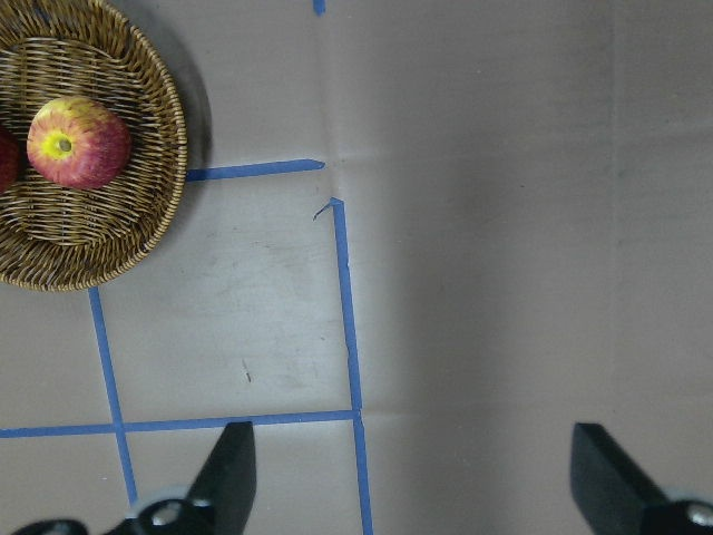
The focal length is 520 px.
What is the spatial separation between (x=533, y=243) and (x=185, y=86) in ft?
1.08

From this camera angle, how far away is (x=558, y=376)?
1.553 feet

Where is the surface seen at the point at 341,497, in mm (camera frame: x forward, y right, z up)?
(507, -20, -228)

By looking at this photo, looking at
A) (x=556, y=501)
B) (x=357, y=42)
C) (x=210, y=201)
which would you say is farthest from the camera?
(x=556, y=501)

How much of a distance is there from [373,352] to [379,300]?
0.165 feet

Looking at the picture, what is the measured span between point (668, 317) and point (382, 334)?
0.842ft

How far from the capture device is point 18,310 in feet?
1.59

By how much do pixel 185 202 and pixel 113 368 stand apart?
178 mm

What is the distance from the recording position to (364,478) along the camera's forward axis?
502 mm

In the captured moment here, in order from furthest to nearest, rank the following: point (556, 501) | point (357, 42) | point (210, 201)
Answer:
point (556, 501)
point (210, 201)
point (357, 42)

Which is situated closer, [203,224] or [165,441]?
[203,224]

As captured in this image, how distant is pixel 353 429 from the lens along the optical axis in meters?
0.49

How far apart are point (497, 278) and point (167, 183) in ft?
0.98

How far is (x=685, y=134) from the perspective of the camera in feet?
1.42

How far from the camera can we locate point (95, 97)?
44.1 cm

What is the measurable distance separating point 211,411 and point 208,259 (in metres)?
0.15

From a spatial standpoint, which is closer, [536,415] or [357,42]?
[357,42]

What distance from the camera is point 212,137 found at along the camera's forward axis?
449 millimetres

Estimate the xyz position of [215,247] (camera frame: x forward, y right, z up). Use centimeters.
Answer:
(46.6, -13.2, 1.7)

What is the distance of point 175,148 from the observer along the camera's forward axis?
0.43 meters

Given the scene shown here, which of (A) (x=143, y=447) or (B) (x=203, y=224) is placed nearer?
(B) (x=203, y=224)

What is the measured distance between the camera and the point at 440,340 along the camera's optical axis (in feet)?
1.55

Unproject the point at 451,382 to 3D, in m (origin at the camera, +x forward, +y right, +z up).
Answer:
(0.480, 0.084, -0.108)
